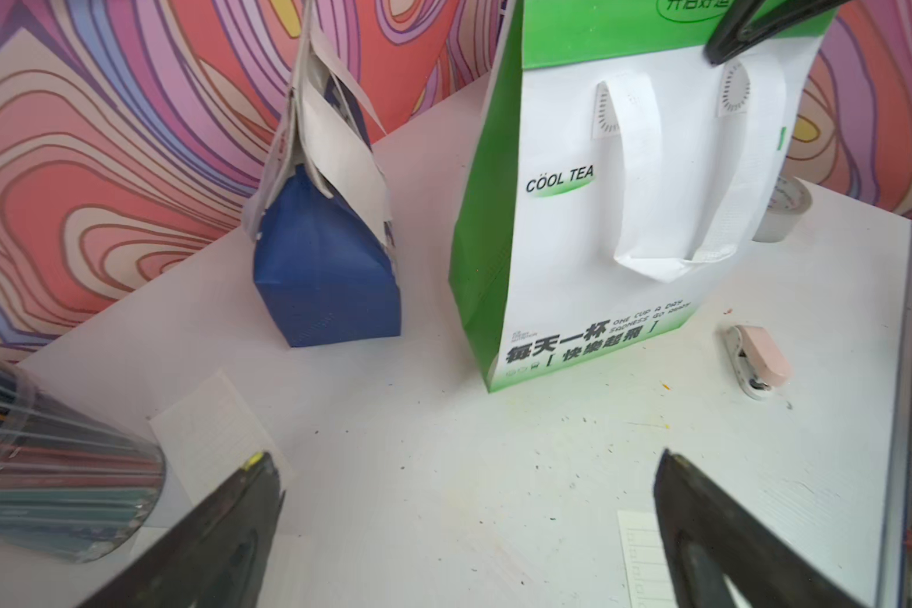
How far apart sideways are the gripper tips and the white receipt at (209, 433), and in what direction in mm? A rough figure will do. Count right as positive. -233
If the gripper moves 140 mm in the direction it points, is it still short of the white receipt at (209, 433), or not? yes
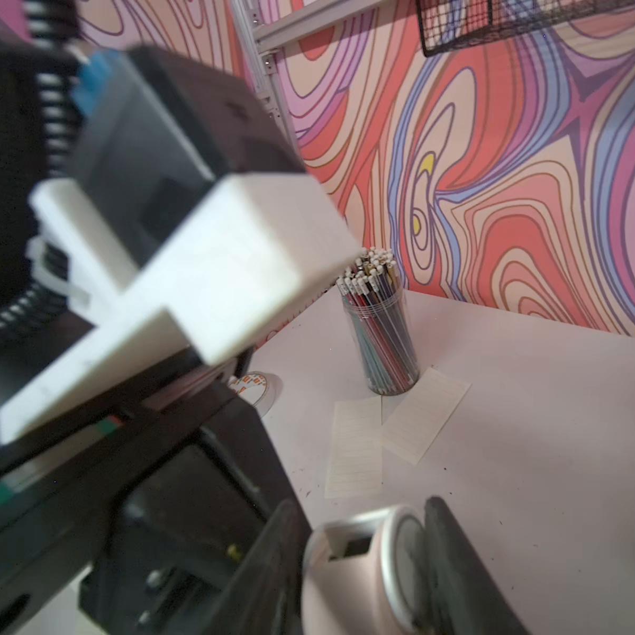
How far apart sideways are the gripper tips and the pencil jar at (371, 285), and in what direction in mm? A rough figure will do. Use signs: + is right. 6
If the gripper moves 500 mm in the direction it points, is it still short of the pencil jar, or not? no
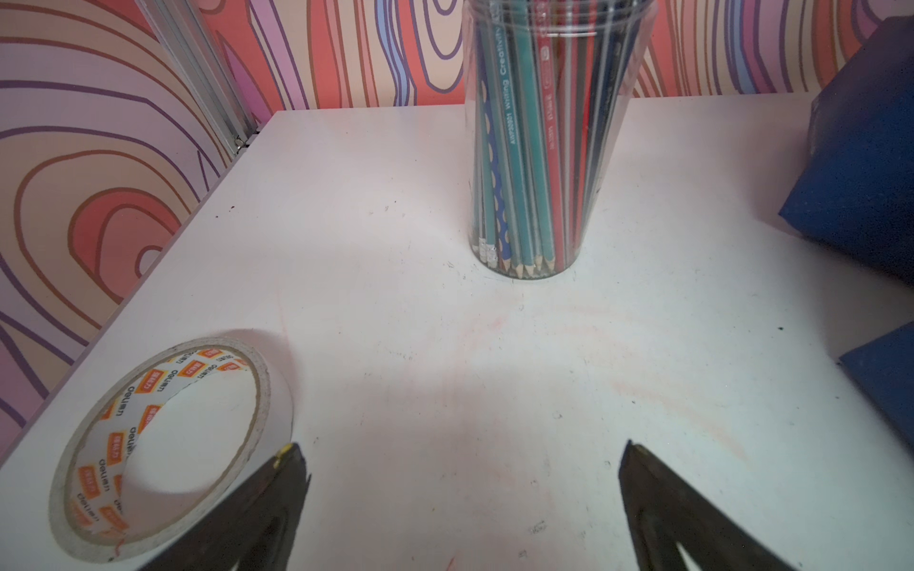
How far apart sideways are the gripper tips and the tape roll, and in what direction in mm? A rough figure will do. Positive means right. -151
